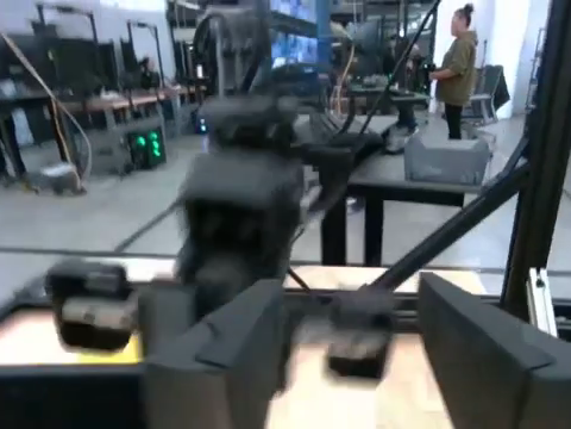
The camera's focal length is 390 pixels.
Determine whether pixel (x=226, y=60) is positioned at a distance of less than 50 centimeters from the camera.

Yes.

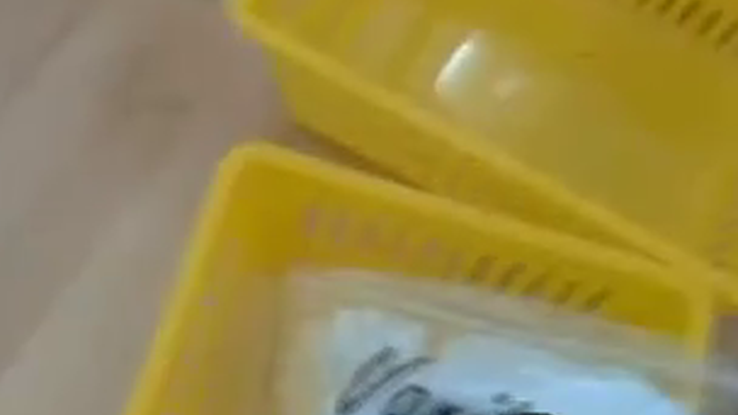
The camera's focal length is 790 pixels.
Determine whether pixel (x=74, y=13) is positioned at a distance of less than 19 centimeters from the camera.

No.

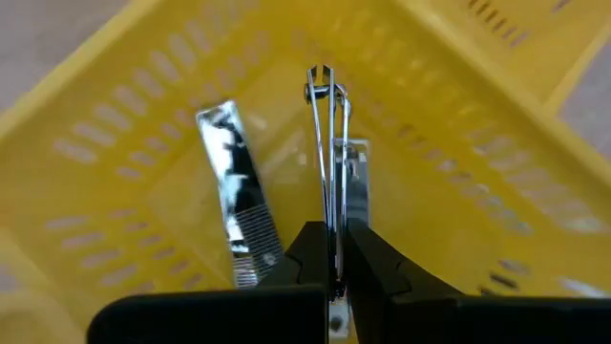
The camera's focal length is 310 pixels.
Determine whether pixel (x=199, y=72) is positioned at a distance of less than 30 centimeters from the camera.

Yes.

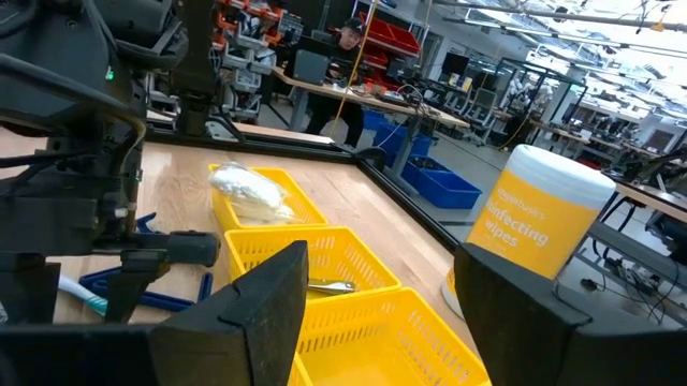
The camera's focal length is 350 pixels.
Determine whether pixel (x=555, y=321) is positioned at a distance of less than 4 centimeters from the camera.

No.

